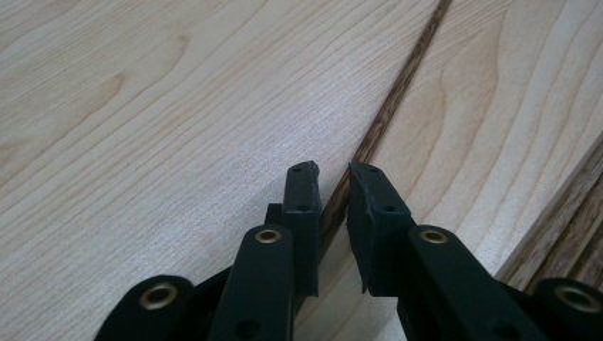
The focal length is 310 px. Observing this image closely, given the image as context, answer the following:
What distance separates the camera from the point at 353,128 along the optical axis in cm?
12.5

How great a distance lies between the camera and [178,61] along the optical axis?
0.137 meters

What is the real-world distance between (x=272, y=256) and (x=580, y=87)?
0.518ft

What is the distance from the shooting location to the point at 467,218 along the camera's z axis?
111 millimetres

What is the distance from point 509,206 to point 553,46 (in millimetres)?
89

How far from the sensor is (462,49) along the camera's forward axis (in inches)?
5.63

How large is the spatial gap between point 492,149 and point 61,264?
6.43 inches

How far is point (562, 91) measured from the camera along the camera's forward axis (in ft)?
0.441

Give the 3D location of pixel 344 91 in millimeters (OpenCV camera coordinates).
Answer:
(18, -34, 132)

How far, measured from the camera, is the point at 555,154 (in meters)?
0.122

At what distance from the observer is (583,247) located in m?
0.105

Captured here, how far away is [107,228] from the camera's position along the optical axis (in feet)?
0.355

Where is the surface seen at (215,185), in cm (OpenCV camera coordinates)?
(-3.2, 0.5, 11.5)

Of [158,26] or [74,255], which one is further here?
[158,26]

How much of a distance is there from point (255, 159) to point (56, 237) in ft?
0.243

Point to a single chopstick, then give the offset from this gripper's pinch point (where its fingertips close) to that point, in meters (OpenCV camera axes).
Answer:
(398,81), offset (0.033, -0.047, 0.021)

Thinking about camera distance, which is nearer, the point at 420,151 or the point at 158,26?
the point at 420,151
